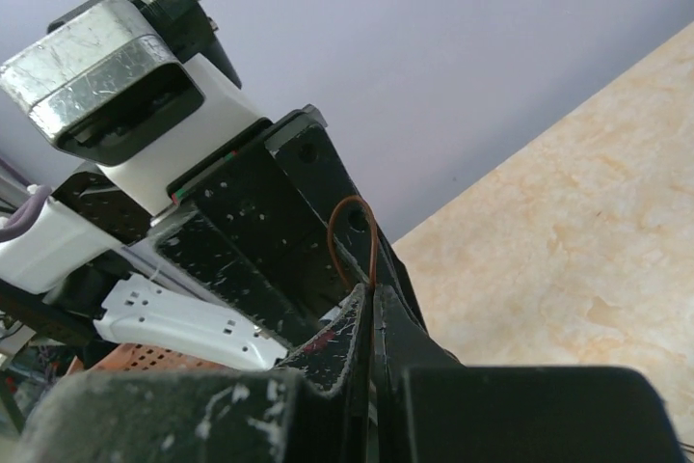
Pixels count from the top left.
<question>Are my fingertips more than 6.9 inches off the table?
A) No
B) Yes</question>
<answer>B</answer>
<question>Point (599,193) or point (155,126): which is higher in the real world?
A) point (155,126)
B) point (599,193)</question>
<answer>A</answer>
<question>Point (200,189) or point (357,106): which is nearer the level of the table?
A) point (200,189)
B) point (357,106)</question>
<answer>B</answer>
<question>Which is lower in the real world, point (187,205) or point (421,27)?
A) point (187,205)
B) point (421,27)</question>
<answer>B</answer>
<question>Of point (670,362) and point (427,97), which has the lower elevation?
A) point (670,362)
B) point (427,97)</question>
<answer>A</answer>
